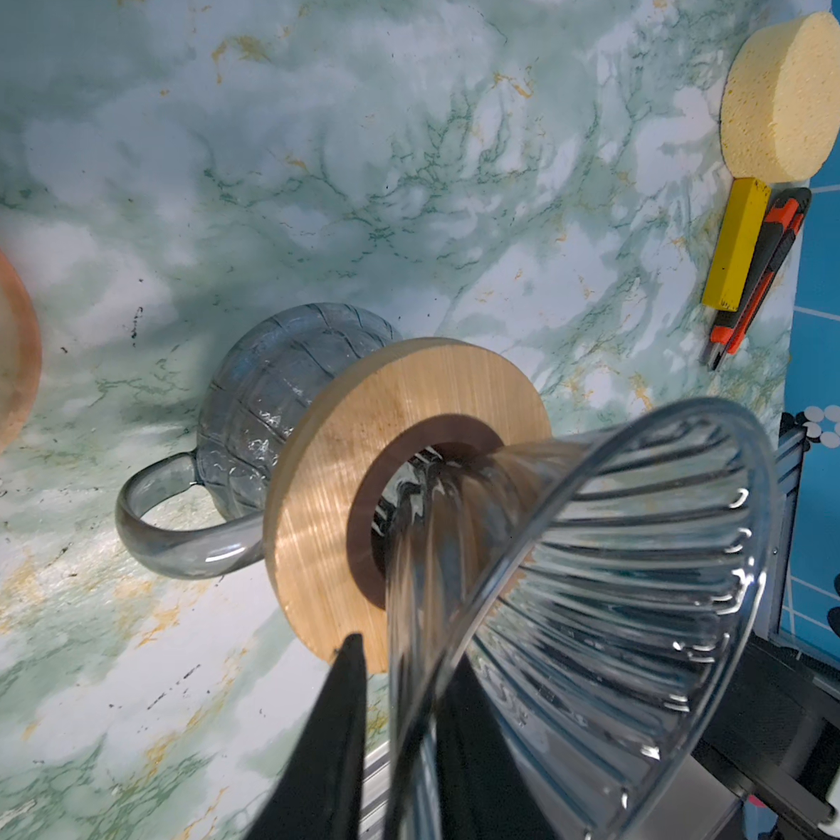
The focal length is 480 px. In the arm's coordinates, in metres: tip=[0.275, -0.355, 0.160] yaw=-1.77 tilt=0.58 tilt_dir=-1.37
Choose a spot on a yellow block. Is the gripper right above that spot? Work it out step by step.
Yellow block: pixel (746, 208)
Going straight down, the gripper lands at: (316, 555)
Gap right in the picture ≈ 0.380 m
Gap up in the picture ≈ 0.101 m
Picture right, in the arm's axes = (cos(yaw), sin(yaw)) = (cos(-1.77), sin(-1.77)) = (-0.198, -0.980)
Picture up, in the arm's axes = (-sin(yaw), cos(yaw)) = (0.980, -0.198)
Move = gap right × picture right + gap up × picture up = 0.380 × (-0.198, -0.980) + 0.101 × (0.980, -0.198) = (0.024, -0.392) m
New position = tip + move = (0.275, -0.355) + (0.024, -0.392) = (0.299, -0.747) m
Distance to move = √(0.024² + (-0.392)²) = 0.393 m
Lined up (within 0.02 m)? 0.393 ≥ 0.02, so no
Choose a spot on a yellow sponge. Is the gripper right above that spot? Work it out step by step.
Yellow sponge: pixel (789, 72)
Going straight down, the gripper lands at: (316, 555)
Gap right in the picture ≈ 0.364 m
Gap up in the picture ≈ 0.180 m
Picture right, in the arm's axes = (cos(yaw), sin(yaw)) = (cos(-1.77), sin(-1.77)) = (-0.198, -0.980)
Picture up, in the arm's axes = (-sin(yaw), cos(yaw)) = (0.980, -0.198)
Move = gap right × picture right + gap up × picture up = 0.364 × (-0.198, -0.980) + 0.180 × (0.980, -0.198) = (0.104, -0.392) m
New position = tip + move = (0.275, -0.355) + (0.104, -0.392) = (0.379, -0.747) m
Distance to move = √(0.104² + (-0.392)²) = 0.406 m
Lined up (within 0.02 m)? 0.406 ≥ 0.02, so no
